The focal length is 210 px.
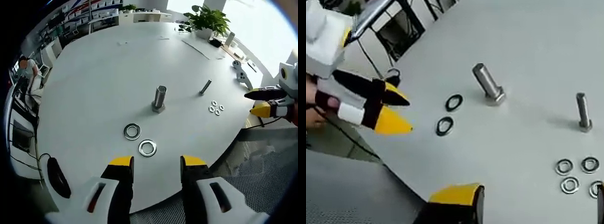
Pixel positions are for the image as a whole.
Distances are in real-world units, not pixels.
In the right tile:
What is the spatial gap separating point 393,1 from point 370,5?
8.42 inches

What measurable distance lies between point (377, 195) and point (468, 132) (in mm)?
198

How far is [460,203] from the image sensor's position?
92 mm

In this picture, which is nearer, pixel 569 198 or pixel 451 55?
pixel 569 198

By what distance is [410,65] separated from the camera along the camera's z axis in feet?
1.905

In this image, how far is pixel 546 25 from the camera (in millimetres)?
373

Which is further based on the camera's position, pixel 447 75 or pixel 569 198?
pixel 447 75

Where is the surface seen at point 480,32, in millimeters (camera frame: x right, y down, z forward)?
(54, -191, 490)

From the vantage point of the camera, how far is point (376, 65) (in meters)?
2.035

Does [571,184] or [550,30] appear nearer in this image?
[571,184]

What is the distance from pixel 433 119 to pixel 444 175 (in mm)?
116

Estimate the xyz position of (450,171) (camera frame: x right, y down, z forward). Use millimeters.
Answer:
(-9, 82, 293)

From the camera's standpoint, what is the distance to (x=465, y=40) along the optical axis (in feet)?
1.645

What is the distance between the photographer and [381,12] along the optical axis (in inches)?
24.49

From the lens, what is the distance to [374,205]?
1.013ft

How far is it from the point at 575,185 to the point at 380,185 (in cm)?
31.8

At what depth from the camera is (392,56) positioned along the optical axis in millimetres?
2275

